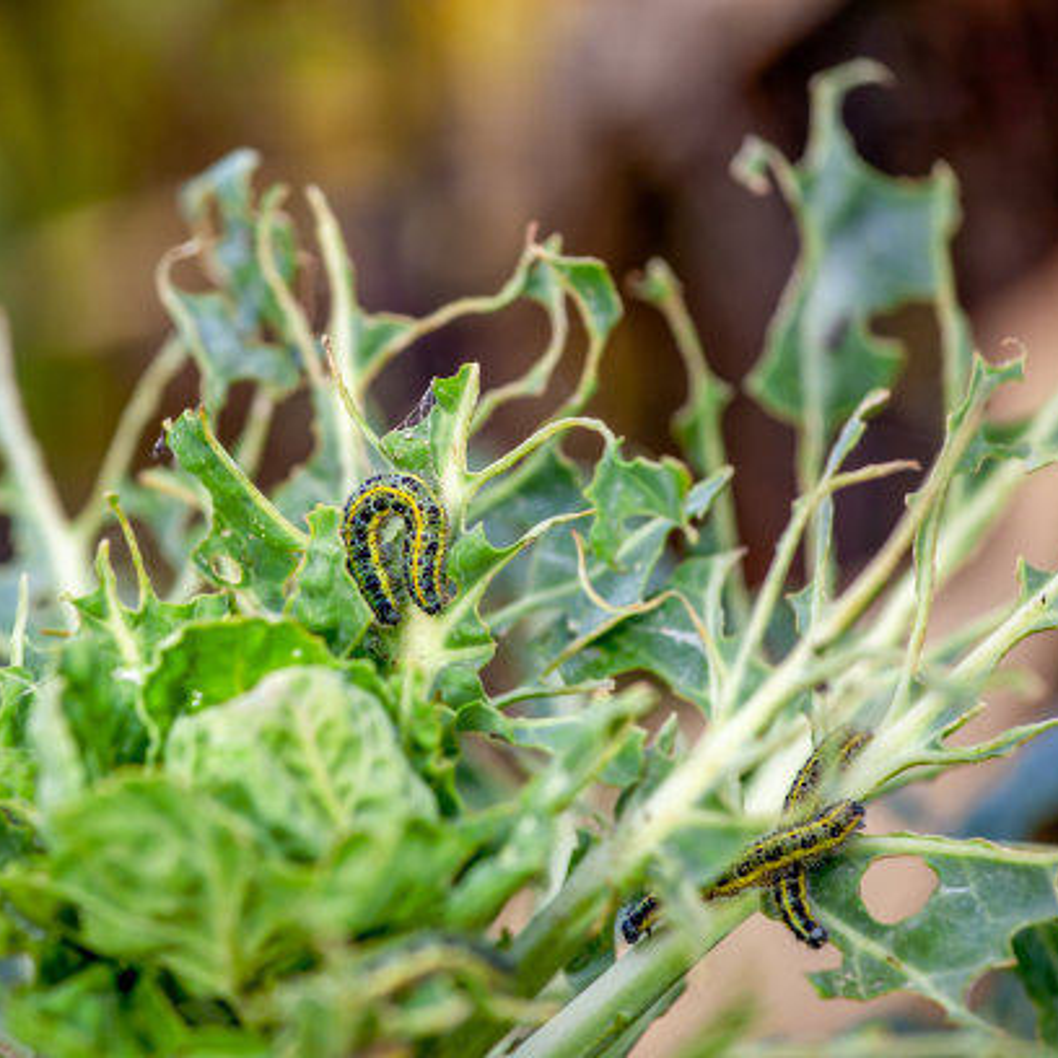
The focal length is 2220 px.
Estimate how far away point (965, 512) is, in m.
0.344
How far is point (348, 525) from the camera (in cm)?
26.2
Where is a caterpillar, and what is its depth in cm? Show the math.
Position in the image: (797, 805)
Endpoints: (789, 929), (838, 732)
Apparent size = √((838 − 789)² + (929 − 732)²) = 203 px
Physical size ≈ 2.4 cm
Distance = focal length × physical size / apparent size = 2220 × 2.4 / 203 = 26.2 cm
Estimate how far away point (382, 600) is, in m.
0.260
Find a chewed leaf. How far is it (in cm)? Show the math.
Position in the image: (844, 260)
Endpoints: (825, 426), (869, 63)
Apparent size = √((869 − 825)² + (426 − 63)²) = 366 px
Physical size ≈ 6.0 cm
Distance = focal length × physical size / apparent size = 2220 × 6.0 / 366 = 36.4 cm
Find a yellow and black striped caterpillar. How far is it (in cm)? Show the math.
Position in the image: (781, 851)
Endpoints: (626, 942), (869, 740)
Apparent size = √((869 − 626)² + (942 − 740)²) = 316 px
Physical size ≈ 3.8 cm
Distance = focal length × physical size / apparent size = 2220 × 3.8 / 316 = 26.7 cm
